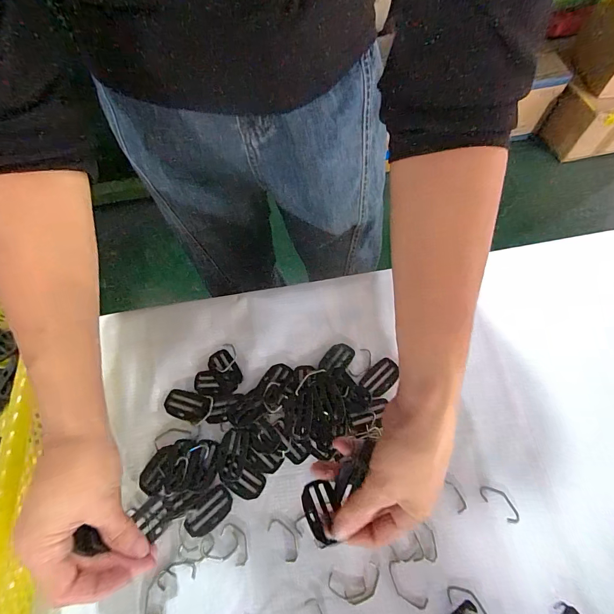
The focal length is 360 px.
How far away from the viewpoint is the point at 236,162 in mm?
417

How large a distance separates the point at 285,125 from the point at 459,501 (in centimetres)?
40.0

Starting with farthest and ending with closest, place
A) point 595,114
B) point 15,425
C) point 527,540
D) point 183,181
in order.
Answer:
1. point 595,114
2. point 183,181
3. point 527,540
4. point 15,425

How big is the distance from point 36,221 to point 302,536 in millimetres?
326

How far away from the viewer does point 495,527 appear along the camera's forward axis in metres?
0.323

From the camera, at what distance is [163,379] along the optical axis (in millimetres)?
386

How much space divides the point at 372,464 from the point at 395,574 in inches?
5.39

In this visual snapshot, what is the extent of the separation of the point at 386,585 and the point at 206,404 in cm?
22.9

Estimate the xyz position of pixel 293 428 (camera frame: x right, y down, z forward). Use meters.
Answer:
(-0.013, 0.120, 0.353)

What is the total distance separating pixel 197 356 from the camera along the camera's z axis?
0.397 m

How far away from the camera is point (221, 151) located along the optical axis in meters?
0.403

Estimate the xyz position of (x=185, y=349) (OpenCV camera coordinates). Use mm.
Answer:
(-136, 47, 401)

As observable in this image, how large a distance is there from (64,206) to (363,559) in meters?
0.368

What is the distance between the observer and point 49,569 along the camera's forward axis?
228mm

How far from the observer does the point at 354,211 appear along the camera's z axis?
47.5cm

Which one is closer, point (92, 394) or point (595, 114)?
point (92, 394)

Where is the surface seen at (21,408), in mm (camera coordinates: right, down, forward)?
(-233, 83, 293)

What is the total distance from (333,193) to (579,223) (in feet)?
3.932

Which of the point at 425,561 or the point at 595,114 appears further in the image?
the point at 595,114

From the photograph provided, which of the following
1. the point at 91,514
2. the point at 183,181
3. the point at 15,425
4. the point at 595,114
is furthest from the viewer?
the point at 595,114

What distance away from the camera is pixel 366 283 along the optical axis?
1.411ft

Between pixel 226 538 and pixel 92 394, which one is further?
pixel 226 538

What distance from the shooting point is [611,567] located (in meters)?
0.308
